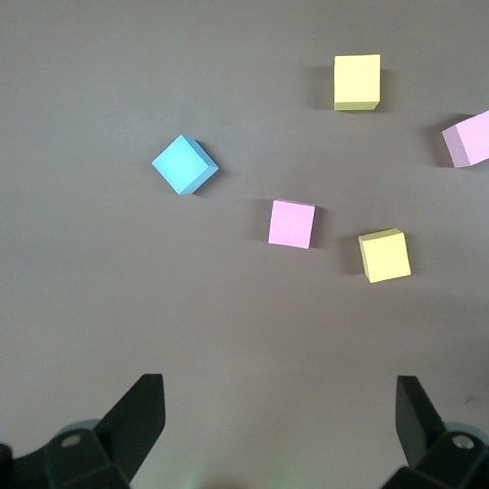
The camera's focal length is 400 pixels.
the yellow block at pixel (357, 73) - width: 6.0 cm
the yellow block at pixel (357, 73) depth: 52.9 cm
the pink matte foam cube at pixel (477, 138) z-depth: 53.5 cm
